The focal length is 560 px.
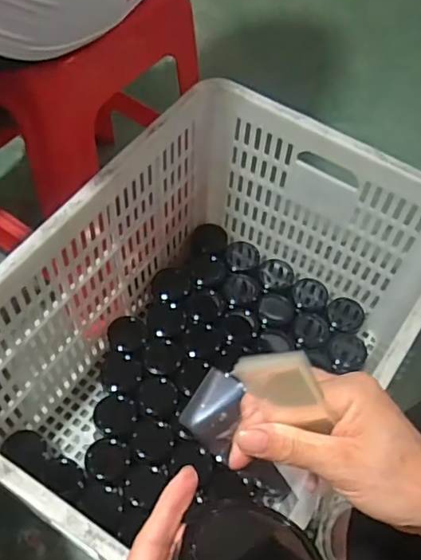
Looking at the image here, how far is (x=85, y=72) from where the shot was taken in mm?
678

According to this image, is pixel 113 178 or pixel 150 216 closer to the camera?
pixel 113 178

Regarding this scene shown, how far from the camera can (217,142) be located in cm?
88.7

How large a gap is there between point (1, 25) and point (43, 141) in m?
0.151

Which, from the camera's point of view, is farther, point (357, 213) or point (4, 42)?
point (357, 213)

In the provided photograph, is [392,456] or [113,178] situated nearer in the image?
[392,456]

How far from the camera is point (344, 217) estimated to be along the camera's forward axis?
848 mm

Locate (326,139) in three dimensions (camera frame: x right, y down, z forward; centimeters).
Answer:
(15.5, -18.5, 77.0)

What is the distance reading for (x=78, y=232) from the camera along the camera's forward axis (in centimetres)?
70.1

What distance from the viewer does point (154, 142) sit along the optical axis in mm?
759

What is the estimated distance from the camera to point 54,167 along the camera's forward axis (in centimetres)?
71.6

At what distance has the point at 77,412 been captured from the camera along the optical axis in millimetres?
874

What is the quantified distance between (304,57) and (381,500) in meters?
1.333

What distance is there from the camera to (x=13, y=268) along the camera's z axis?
62.4cm

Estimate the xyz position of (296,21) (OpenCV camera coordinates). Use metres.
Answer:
(0.209, -0.624, 1.442)

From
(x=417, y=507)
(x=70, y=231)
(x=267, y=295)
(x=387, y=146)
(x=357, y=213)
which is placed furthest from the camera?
(x=387, y=146)

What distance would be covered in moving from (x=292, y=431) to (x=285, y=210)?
67.5 centimetres

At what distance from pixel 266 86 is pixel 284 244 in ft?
1.982

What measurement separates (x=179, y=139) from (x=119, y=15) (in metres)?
0.194

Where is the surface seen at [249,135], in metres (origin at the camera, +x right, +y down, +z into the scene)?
(0.058, -0.207, 0.842)

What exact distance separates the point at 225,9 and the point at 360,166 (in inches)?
33.89

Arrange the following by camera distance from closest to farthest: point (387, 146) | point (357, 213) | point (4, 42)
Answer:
1. point (4, 42)
2. point (357, 213)
3. point (387, 146)

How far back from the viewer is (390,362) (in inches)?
22.72
